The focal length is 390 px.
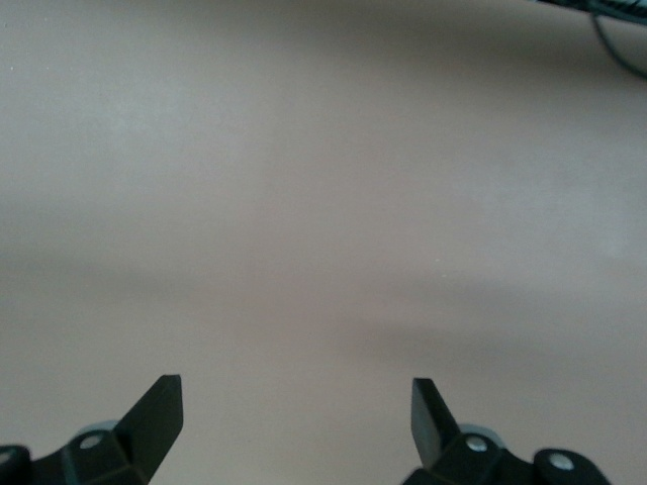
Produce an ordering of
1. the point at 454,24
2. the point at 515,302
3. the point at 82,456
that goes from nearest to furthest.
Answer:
the point at 82,456
the point at 454,24
the point at 515,302

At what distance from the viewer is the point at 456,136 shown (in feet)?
1.633

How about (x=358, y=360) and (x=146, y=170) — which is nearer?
(x=146, y=170)

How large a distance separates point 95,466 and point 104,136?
19.57 inches

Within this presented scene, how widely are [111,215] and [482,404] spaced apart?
1.855 feet

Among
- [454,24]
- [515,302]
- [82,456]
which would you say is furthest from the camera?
[515,302]

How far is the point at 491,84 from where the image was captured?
0.490m

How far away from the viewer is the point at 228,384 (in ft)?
1.769

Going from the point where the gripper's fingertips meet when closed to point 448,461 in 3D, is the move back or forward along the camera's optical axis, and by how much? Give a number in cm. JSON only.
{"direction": "back", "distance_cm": 6.6}

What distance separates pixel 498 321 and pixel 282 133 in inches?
15.02

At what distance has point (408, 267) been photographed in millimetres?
519

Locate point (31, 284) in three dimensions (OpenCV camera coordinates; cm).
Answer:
(-39.5, 5.4, 52.0)

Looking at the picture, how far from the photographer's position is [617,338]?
0.533m

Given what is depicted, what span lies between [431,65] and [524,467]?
484mm

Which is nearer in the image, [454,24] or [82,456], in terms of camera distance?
[82,456]

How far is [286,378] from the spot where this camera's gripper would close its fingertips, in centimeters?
39.7

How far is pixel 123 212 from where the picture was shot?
50.8 centimetres

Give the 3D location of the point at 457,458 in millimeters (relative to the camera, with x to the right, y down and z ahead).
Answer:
(33, 54, 98)

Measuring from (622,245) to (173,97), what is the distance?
61.6 centimetres

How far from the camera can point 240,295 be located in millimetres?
523

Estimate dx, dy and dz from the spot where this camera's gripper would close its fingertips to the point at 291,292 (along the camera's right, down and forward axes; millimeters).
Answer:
(-35, 5, 359)

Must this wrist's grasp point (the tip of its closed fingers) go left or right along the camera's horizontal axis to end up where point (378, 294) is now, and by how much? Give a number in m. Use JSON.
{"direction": "right", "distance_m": 0.081}

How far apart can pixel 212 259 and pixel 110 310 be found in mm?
158

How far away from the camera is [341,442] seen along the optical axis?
0.551 metres

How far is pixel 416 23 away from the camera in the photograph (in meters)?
0.480

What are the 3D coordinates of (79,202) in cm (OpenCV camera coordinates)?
(-32.1, -5.4, 50.6)
